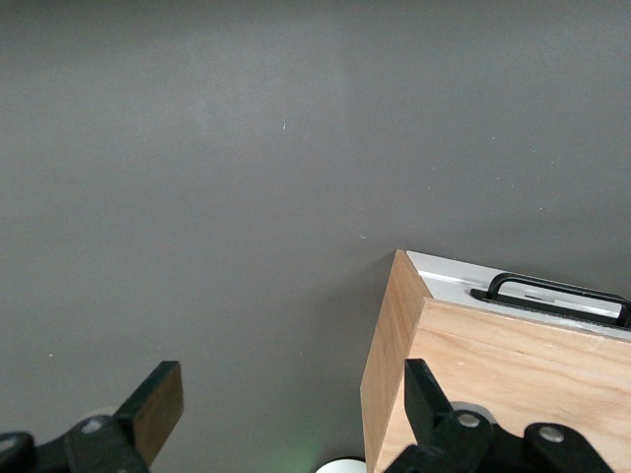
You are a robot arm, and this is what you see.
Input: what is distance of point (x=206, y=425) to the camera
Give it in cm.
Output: 70
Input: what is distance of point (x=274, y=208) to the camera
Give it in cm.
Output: 60
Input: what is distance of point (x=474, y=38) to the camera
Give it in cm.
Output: 52
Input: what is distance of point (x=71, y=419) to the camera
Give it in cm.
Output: 71
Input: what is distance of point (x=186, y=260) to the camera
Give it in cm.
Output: 63
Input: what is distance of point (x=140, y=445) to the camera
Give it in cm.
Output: 12
